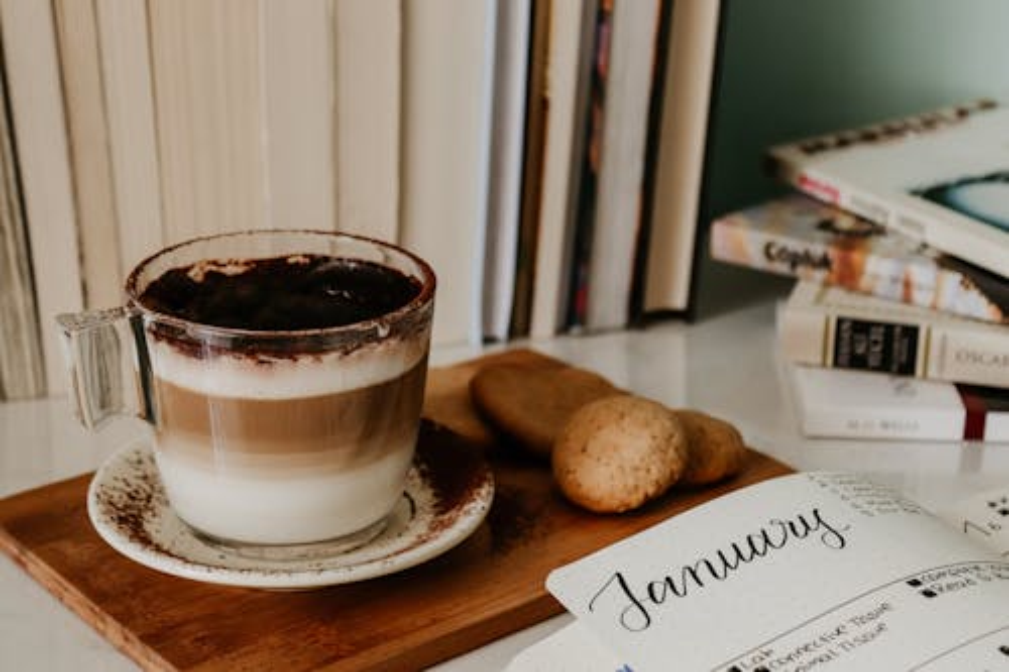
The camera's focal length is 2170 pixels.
**Please work out how wide the glass coffee mug is.**
10.3 cm

**Find the depth of the glass coffee mug.**
68.9 cm

**Tell me the actual length of the white ceramic saucer.**
12.9 cm

**Ranking the white ceramic saucer and the round cookie at pixel <535, 400> by distance from the camera, which comes out farther?**
the round cookie

